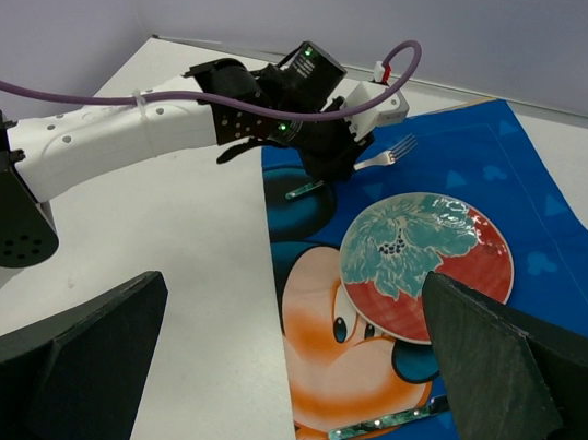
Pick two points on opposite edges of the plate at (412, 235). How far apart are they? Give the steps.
Real size: about 21.1 cm
Edge pixels: (352, 301), (491, 223)
Size in pixels = sqrt((491 - 352)^2 + (301 - 223)^2) = 159 px
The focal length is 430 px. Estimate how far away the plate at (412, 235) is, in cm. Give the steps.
Distance = focal length * real size / size in pixels = 430 * 21.1 / 159 = 57.1 cm
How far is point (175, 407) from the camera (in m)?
0.528
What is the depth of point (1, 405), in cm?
6.8
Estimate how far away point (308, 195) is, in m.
0.669
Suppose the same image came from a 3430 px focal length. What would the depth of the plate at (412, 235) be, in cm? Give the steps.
Distance = focal length * real size / size in pixels = 3430 * 21.1 / 159 = 455.2 cm
